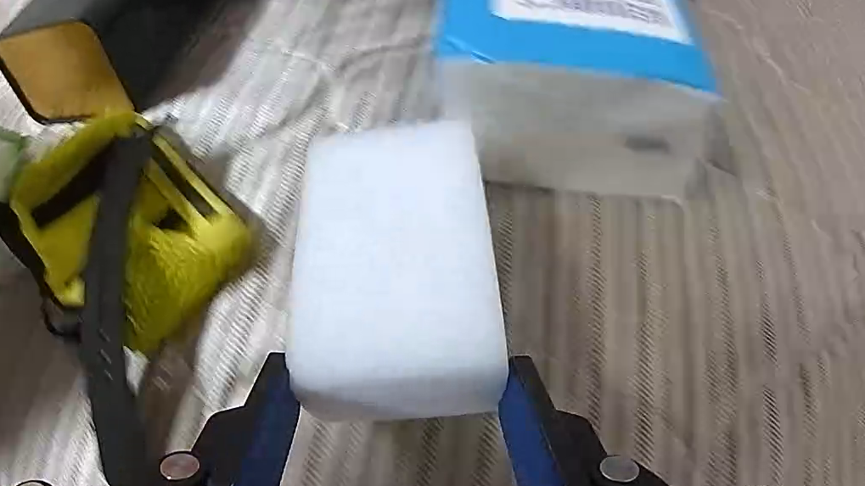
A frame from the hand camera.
Input: If you stood behind the camera looking the way it points, which hand would be on the side of the blue tissue pack at pixel (569, 21): left or right?
Output: right
Input: If the picture were reflected across its vertical centre line, is the white sponge block at pixel (398, 269) then to the left or right of the blue tissue pack at pixel (569, 21)?
Output: right
